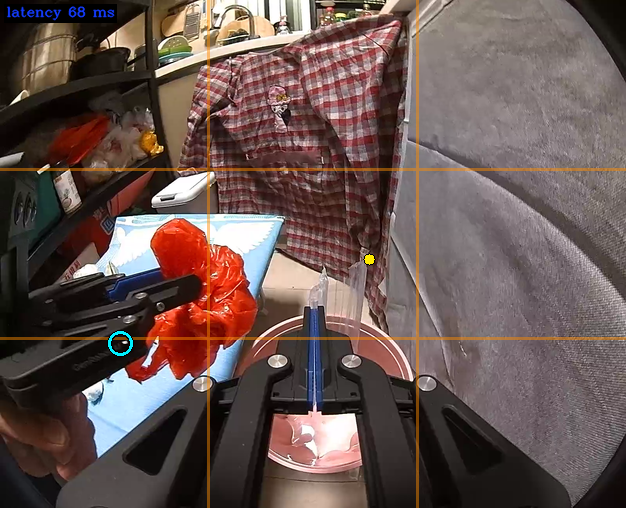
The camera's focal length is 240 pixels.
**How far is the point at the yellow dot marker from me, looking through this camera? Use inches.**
26.9 inches

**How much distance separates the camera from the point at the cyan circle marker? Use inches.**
2.7 inches

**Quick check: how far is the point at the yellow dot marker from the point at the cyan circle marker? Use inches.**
26.1 inches

